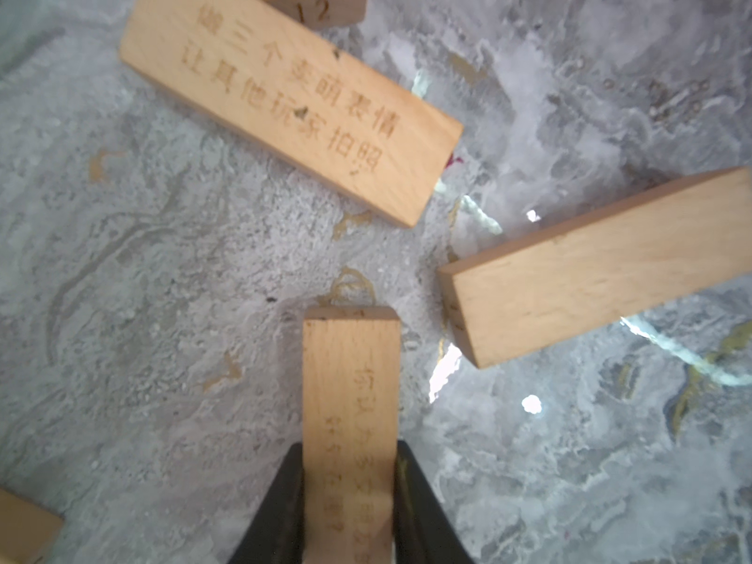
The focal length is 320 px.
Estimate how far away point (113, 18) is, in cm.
8.0
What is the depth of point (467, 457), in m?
0.099
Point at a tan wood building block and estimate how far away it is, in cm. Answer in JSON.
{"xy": [229, 53], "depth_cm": 6.9}
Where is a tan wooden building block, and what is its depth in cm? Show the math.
Location: (351, 337)
Opposite edges: (302, 435), (396, 435)
Span in the image = 396 - 302 = 94 px
True span ≈ 2.4 cm
Depth = focal length · true span / span in the image = 320 · 2.4 / 94 = 8.2 cm
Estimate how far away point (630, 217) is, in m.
0.076
